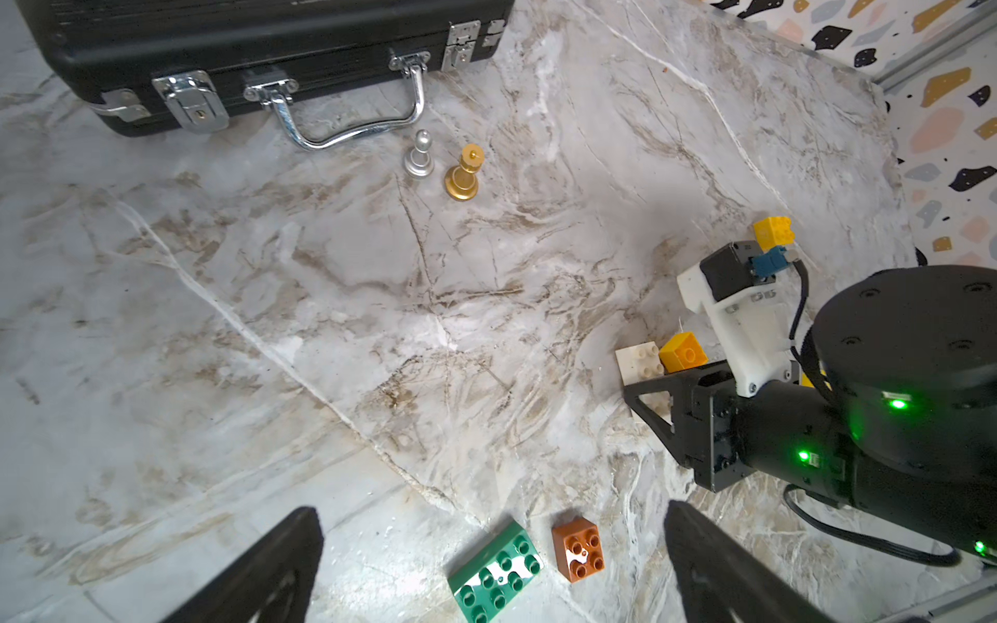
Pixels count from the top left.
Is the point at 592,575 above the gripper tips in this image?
no
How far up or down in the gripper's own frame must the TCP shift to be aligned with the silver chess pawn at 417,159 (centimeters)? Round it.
up: 7cm
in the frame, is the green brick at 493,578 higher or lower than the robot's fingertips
lower
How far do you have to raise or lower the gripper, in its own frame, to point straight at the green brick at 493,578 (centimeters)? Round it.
down: 17cm
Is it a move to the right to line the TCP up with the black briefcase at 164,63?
no
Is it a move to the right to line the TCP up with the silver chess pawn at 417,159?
no
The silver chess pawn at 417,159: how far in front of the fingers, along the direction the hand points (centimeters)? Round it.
25cm
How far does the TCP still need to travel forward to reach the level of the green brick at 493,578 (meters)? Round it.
0.08m
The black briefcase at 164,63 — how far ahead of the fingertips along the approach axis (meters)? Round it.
0.18m
